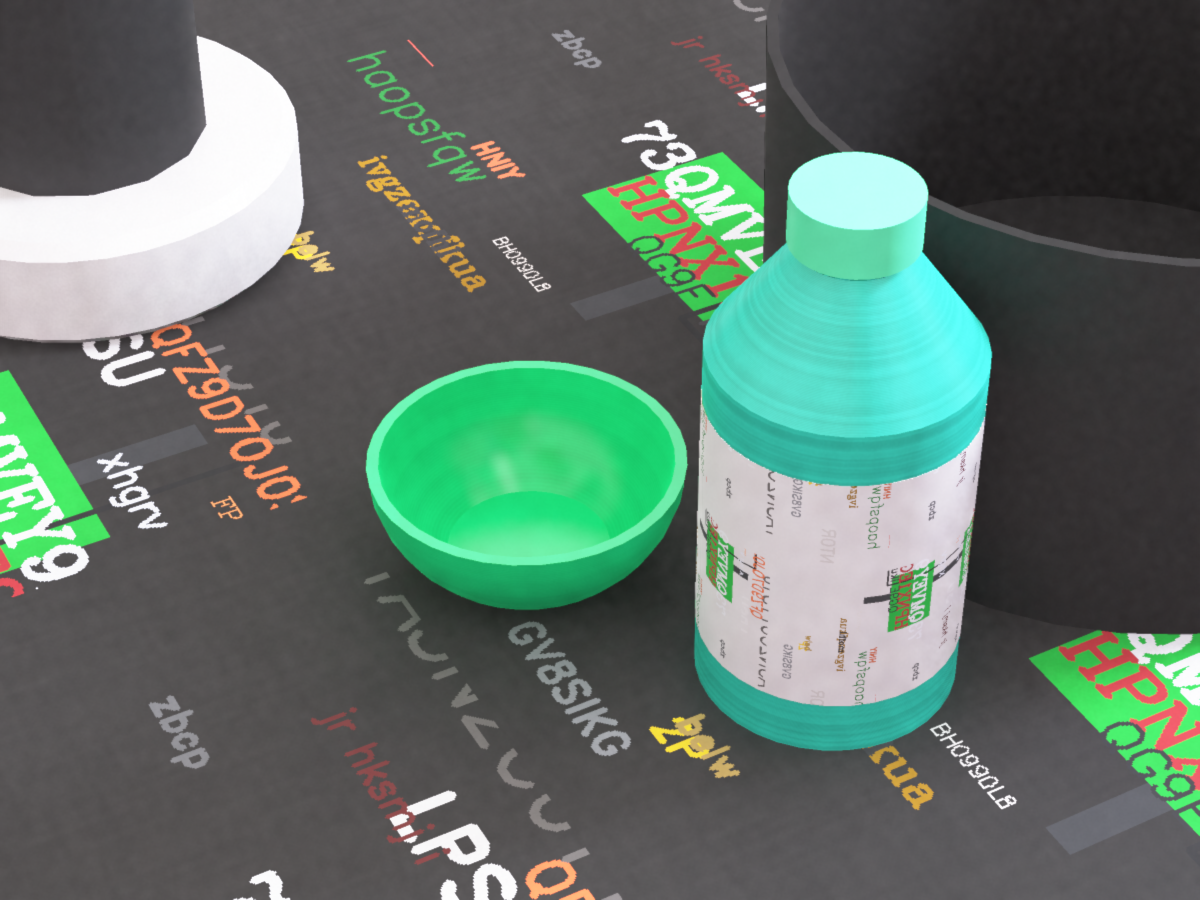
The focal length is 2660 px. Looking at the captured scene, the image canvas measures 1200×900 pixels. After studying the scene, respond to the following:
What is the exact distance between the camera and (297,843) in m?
0.614

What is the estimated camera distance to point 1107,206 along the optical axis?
80.8 cm

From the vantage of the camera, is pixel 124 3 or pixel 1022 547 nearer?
pixel 1022 547

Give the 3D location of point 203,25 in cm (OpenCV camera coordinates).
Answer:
(-13.4, -14.4, 90.0)

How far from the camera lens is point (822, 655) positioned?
2.024 feet

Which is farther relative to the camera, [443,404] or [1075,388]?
[443,404]

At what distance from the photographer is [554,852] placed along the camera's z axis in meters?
0.612

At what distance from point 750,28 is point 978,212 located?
13.3cm

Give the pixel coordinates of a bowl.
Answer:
[527,481]

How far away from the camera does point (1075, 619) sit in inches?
26.30

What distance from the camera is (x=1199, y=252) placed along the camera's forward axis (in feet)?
2.589

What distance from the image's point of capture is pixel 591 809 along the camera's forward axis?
0.622 m

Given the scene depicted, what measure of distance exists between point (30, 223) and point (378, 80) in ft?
0.535

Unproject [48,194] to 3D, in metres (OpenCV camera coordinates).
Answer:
(-0.157, -0.073, 0.758)

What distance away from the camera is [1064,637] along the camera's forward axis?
667 mm

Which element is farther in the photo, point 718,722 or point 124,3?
point 124,3

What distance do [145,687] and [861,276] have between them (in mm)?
211

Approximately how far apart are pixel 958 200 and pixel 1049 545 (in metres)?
0.181
